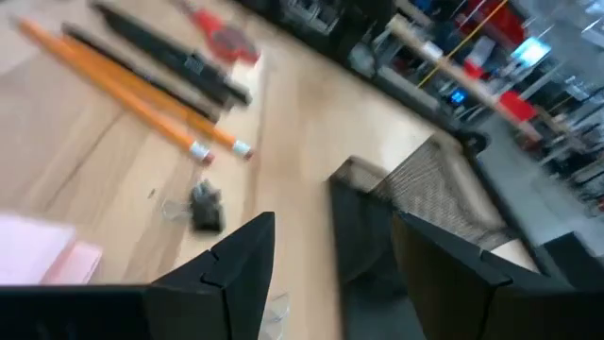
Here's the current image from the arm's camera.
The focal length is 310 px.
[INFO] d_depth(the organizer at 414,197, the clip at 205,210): 106 mm
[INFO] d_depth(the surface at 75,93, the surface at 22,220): 84 mm
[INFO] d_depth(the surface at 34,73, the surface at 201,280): 154 mm
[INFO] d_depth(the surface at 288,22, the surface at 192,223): 329 mm
